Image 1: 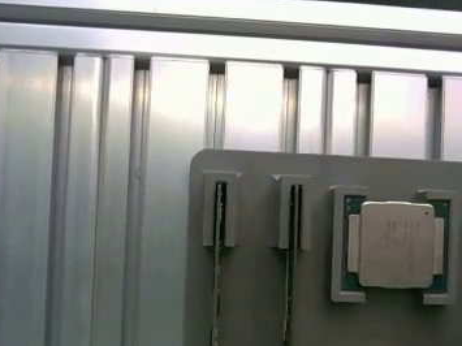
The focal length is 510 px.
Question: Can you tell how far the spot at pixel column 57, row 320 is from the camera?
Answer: Estimated at 259 millimetres.

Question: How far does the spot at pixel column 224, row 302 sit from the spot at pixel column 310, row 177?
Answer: Close to 77 millimetres.

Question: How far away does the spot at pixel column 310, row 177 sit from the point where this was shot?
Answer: 243 millimetres from the camera.

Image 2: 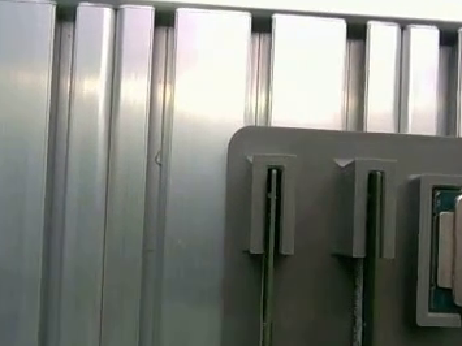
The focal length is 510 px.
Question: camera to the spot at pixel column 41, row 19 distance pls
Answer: Maybe 212 millimetres.

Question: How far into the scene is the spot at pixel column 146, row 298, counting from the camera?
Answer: Roughly 200 millimetres.

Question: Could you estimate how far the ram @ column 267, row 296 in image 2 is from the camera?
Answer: Looks like 178 millimetres.

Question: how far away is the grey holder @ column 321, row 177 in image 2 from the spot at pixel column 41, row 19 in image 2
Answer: Close to 128 millimetres.

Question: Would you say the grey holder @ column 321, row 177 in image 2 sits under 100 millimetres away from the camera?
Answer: no

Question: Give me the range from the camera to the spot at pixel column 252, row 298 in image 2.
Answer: 197 millimetres or so.

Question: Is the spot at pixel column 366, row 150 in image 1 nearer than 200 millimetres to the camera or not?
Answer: no

